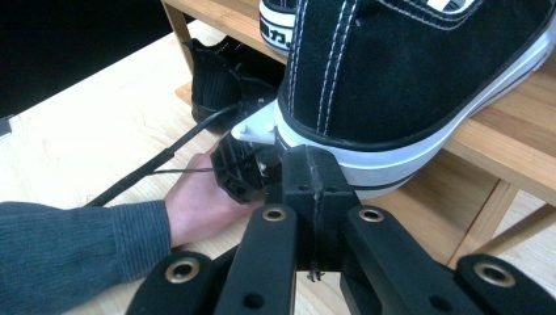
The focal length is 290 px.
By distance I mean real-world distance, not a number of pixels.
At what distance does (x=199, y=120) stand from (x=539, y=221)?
1.181ft

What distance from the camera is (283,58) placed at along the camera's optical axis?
20.5 cm

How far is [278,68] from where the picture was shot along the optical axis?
1.002ft

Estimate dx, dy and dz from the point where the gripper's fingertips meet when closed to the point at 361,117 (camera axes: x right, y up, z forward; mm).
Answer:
(27, 26, 11)

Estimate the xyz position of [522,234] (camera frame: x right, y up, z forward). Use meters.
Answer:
(0.175, -0.054, 0.201)

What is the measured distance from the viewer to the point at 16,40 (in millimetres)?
497

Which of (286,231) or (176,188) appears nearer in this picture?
(286,231)

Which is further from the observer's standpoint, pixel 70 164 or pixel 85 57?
pixel 85 57

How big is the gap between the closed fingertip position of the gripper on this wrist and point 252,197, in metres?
0.159

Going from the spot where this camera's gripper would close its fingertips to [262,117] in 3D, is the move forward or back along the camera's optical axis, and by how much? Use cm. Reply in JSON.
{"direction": "forward", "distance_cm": 11.4}

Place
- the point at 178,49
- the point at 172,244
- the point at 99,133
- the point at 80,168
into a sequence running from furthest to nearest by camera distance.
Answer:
1. the point at 178,49
2. the point at 99,133
3. the point at 80,168
4. the point at 172,244

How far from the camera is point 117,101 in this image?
0.480 m

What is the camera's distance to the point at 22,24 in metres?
0.492

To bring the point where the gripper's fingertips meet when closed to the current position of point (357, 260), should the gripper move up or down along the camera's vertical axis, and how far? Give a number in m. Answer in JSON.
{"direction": "down", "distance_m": 0.018}

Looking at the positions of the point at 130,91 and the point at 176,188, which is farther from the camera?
the point at 130,91

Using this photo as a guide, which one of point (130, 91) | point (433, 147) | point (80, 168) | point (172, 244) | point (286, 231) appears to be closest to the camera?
point (286, 231)

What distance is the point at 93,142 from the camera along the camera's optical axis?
0.428m

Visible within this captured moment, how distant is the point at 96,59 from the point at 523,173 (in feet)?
2.277

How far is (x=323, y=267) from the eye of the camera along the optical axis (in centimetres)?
8.7

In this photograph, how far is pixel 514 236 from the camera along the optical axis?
0.207 metres

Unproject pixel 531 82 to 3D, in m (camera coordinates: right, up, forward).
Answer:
(0.159, 0.047, 0.176)

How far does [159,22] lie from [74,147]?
343mm

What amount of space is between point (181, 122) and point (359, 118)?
1.216 ft

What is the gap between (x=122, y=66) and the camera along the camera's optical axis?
1.770 feet

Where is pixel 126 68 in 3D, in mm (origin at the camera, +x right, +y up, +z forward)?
(-283, 168, 533)

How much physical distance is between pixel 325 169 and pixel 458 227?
0.940 ft

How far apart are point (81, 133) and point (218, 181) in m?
0.314
